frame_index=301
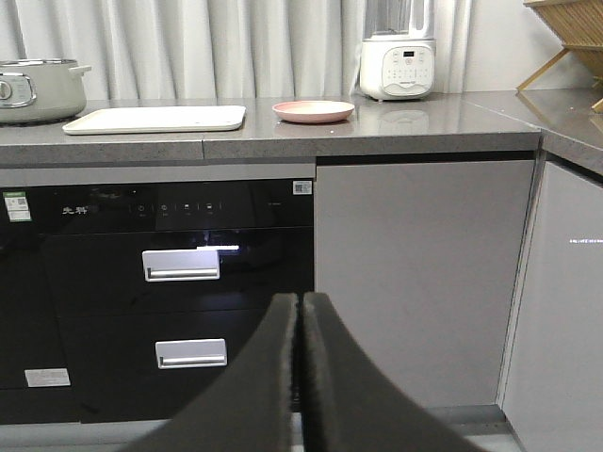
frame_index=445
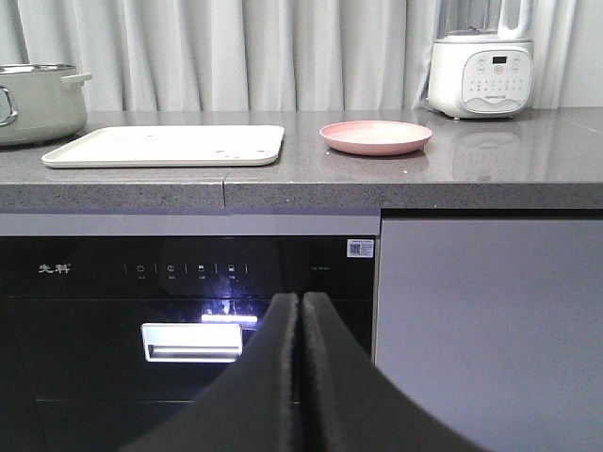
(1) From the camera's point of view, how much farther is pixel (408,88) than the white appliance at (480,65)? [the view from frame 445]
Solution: Just about 240 millimeters.
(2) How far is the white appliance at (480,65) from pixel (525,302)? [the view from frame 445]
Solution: Somewhere around 526 millimeters.
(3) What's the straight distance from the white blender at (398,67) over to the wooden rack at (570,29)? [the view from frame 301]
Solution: Approximately 491 millimeters.
